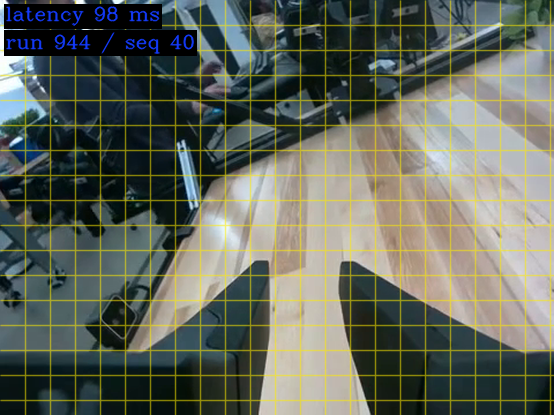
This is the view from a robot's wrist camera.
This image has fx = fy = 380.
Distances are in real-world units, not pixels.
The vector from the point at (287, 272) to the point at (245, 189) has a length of 30cm.
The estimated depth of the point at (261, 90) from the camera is 110cm.
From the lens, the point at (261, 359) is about 9cm away.
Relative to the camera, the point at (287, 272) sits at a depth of 42cm.
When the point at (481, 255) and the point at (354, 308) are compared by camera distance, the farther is the point at (481, 255).
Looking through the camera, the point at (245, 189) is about 69cm away.
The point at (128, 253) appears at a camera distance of 314cm.
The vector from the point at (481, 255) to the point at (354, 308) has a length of 26cm.
